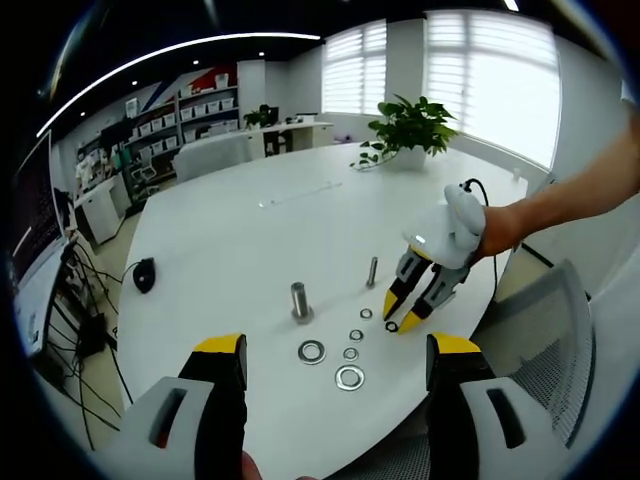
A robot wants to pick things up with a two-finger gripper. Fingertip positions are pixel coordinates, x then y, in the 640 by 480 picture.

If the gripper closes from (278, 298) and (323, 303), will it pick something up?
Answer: Yes

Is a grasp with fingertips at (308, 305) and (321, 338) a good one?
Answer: No

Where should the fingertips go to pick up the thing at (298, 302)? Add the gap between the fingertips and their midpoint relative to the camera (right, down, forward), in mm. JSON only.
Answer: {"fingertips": [[284, 306], [315, 297]], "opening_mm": 44, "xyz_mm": [-41, 78, 280]}

